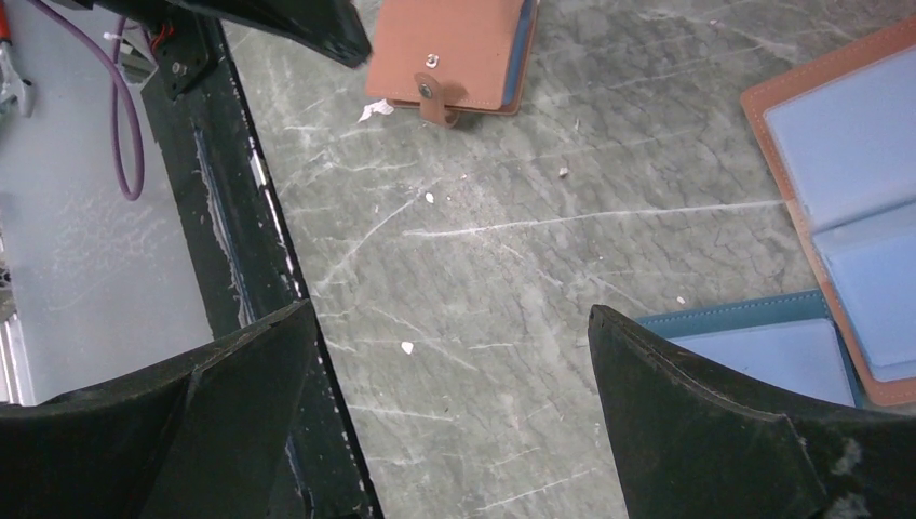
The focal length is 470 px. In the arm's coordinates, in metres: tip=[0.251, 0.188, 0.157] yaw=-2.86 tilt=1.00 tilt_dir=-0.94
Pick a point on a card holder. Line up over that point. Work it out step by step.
Card holder: at (453, 45)
Where the gripper would land: (574, 297)
Gap right in the image ~ -0.066 m
Gap up in the image ~ 0.156 m
Image right, in the arm's axes = (cos(yaw), sin(yaw)) = (cos(-2.86), sin(-2.86)) = (-0.961, -0.278)
Image up, in the arm's axes = (-sin(yaw), cos(yaw)) = (0.278, -0.961)
Move = gap right * image right + gap up * image up = -0.066 * (-0.961, -0.278) + 0.156 * (0.278, -0.961) = (0.107, -0.132) m
New position = tip + move = (0.251, 0.188) + (0.107, -0.132) = (0.358, 0.056) m
Distance to move = sqrt(0.107**2 + (-0.132)**2) = 0.170 m
Lined up before moving (within 0.02 m)? 0.170 >= 0.02, so no
